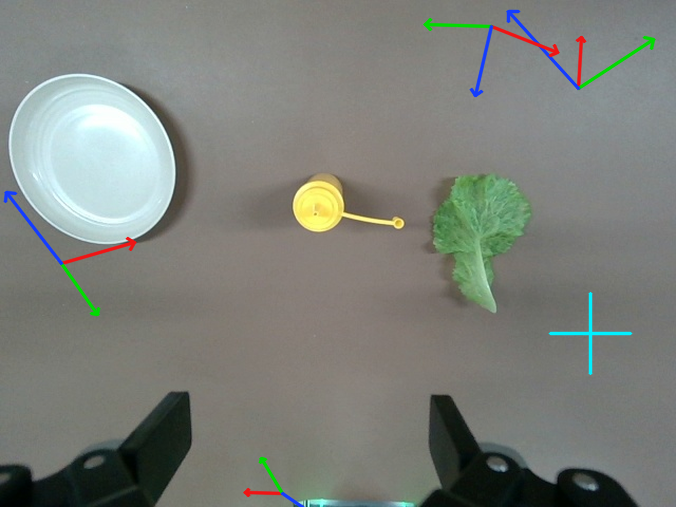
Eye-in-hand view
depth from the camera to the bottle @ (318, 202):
37 cm
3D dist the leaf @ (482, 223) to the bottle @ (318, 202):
24 cm
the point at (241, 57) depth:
47 cm
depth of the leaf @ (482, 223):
50 cm
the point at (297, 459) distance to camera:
63 cm
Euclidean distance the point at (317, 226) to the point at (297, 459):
43 cm
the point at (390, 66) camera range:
47 cm
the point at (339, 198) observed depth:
38 cm
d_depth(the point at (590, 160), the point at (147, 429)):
38 cm
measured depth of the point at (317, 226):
38 cm
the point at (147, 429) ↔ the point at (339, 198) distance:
28 cm
